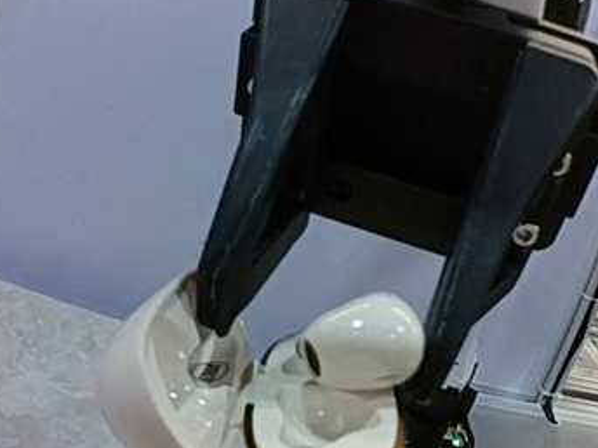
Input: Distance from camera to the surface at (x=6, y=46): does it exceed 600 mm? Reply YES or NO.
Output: YES
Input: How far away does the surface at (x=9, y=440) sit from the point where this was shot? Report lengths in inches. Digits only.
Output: 21.5
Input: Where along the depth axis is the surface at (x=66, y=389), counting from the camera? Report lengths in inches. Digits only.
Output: 25.9
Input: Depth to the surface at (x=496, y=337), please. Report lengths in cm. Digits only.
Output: 87.5
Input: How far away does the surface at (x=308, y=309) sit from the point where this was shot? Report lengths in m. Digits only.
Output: 0.889
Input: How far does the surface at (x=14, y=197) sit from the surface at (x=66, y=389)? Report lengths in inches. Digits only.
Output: 14.9
